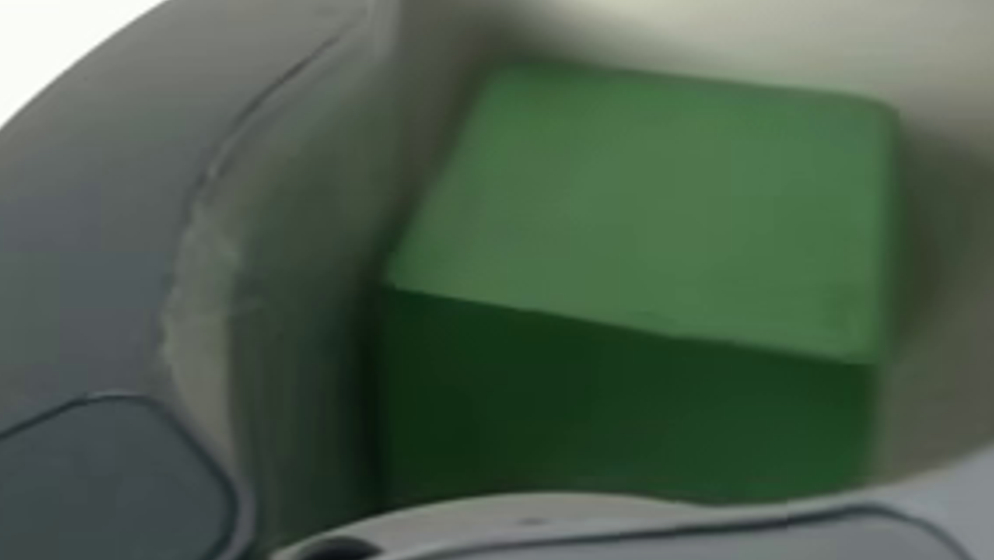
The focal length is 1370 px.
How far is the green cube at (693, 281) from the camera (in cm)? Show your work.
True size ≈ 4.1 cm
Edges: (383, 281), (894, 281)
Apparent size = 894 − 383 = 511 px
Distance = focal length × true size ÷ apparent size = 1370 × 4.1 ÷ 511 = 11.0 cm
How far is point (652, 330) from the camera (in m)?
0.107
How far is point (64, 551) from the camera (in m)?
0.067
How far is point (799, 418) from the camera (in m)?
0.108
